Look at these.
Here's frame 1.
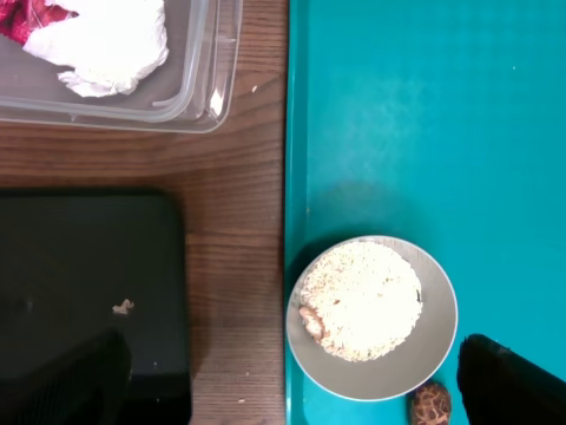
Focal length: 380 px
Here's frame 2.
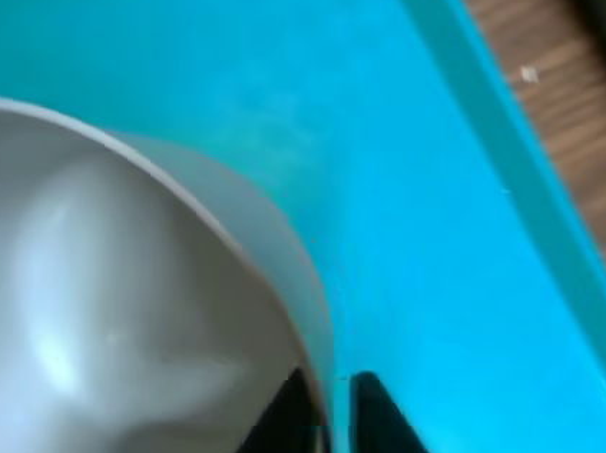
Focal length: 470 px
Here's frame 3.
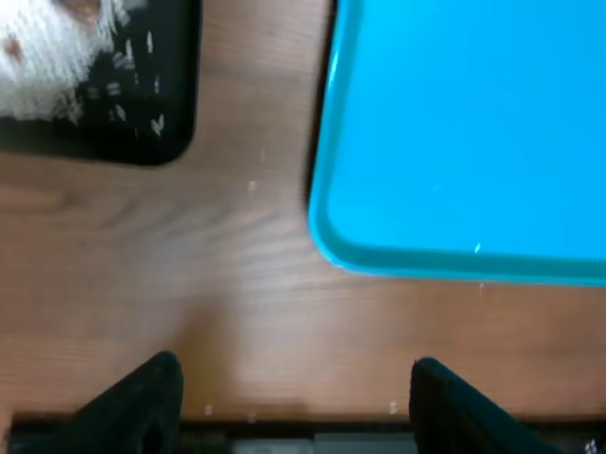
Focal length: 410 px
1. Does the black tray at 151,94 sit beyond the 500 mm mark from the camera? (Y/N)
N
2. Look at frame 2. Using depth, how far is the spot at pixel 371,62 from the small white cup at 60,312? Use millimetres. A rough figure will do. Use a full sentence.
The straight-line distance between the spot at pixel 371,62 and the small white cup at 60,312 is 141 mm.
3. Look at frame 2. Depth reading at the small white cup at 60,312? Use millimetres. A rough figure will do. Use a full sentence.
The small white cup at 60,312 is at a depth of 130 mm.
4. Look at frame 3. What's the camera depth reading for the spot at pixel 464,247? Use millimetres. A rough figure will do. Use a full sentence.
The distance from the camera to the spot at pixel 464,247 is 311 mm.
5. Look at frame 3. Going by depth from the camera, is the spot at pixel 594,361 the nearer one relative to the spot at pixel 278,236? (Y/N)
N
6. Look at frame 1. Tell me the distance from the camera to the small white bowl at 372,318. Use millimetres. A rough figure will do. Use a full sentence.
The small white bowl at 372,318 lies at roughly 293 mm from the camera.
